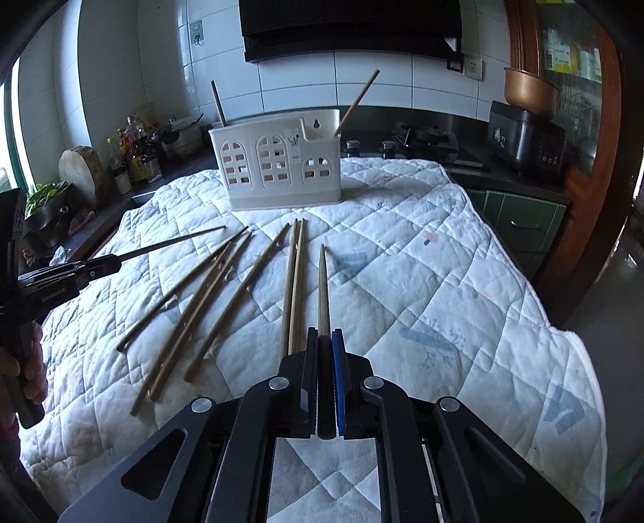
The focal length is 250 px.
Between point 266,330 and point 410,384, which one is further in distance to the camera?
point 266,330

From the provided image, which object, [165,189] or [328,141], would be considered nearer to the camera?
[328,141]

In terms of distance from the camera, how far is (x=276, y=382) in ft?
0.24

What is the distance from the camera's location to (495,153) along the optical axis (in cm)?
69.0

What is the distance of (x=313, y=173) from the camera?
0.35 m

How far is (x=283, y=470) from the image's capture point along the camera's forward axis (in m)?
0.12

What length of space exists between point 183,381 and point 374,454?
0.16 m

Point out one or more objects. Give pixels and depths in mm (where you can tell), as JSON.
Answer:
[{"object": "dark rice cooker", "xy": [523, 137]}, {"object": "holder", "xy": [278, 161], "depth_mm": 329}, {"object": "gas stove", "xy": [427, 141], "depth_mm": 703}]

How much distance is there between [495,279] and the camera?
9.07 inches

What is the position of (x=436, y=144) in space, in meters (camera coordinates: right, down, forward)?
(0.397, -0.444, 0.699)

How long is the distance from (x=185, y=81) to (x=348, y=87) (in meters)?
0.79

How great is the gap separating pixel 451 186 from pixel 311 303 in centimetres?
36.3

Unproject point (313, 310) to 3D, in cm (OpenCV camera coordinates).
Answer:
(-0.7, 3.4, 22.7)

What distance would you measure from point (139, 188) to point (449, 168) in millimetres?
1051

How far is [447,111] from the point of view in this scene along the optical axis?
2.740ft

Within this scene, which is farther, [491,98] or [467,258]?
[491,98]

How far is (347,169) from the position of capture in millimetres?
489

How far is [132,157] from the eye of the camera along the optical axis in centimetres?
68.1
